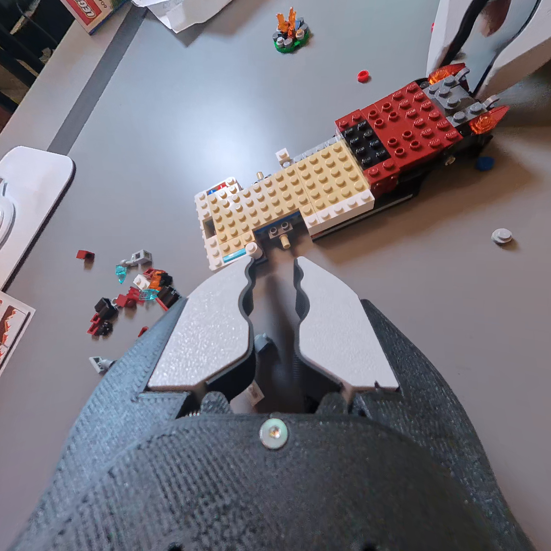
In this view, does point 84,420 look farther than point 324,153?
No

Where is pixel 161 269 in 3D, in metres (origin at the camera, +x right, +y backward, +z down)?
(-0.092, -0.186, -0.005)

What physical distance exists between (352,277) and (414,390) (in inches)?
3.32

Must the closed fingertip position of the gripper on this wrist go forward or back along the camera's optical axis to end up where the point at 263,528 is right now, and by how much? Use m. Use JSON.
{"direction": "back", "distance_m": 0.106}

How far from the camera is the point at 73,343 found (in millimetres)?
192

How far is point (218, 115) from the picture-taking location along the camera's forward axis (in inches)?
8.55

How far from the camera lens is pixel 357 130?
0.452 ft

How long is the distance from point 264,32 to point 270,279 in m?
0.254

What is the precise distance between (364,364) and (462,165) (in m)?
0.145

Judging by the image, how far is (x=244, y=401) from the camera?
0.140 meters

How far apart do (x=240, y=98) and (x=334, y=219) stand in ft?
0.550

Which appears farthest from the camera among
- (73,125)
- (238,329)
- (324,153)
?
(73,125)

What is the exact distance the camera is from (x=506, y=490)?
3.83 inches

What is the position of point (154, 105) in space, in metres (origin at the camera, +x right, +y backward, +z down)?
(-0.132, -0.252, -0.186)

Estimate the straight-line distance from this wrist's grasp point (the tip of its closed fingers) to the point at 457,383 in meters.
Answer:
0.113

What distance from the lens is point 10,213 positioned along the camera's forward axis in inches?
10.35

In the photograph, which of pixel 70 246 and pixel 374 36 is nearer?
pixel 374 36

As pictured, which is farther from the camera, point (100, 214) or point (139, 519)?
point (100, 214)

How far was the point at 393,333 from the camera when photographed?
0.080 metres

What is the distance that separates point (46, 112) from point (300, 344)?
0.485 meters

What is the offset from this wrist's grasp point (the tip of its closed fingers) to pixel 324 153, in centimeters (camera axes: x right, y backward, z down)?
(3.1, -0.2, -6.9)

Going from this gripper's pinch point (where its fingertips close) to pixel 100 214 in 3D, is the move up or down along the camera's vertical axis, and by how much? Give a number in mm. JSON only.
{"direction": "up", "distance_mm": 51}

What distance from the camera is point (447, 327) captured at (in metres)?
0.119

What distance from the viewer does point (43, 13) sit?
1235 millimetres

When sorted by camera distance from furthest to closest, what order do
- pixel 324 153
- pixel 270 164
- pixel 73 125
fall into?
pixel 73 125 > pixel 270 164 > pixel 324 153

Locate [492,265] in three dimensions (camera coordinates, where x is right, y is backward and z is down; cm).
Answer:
(11.3, -12.1, -0.5)

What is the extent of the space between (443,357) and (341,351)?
0.079 m
